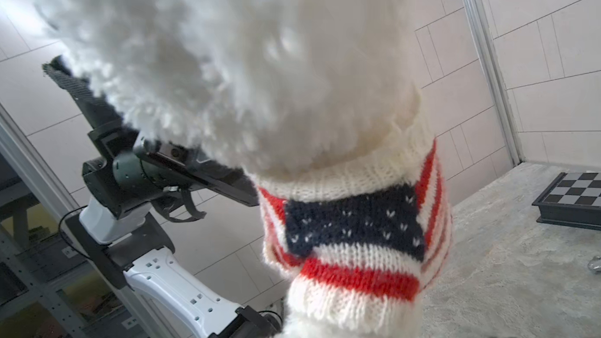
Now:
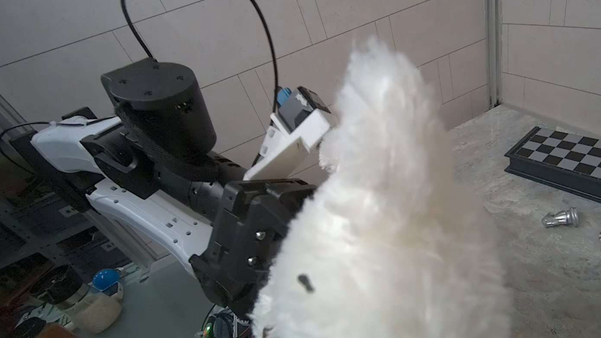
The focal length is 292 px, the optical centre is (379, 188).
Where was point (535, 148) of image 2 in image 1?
[564, 192]
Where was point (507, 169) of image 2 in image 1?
[539, 219]
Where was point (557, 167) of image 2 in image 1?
[592, 207]
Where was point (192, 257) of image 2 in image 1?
[210, 336]
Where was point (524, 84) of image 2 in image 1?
[543, 138]
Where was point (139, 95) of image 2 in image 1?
moved
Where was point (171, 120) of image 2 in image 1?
moved
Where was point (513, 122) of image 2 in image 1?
[539, 175]
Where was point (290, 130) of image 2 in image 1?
moved
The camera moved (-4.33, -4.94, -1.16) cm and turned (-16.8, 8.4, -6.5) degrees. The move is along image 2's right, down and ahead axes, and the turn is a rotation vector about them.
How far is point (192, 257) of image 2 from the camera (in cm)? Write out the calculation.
In image 1: (210, 336)
Lens distortion: small, but non-square pixels can throw off triangulation
Estimated depth ~ 40.0 cm
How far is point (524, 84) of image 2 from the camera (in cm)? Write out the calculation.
In image 1: (543, 138)
Lens distortion: small, but non-square pixels can throw off triangulation
Estimated depth ~ 79.1 cm
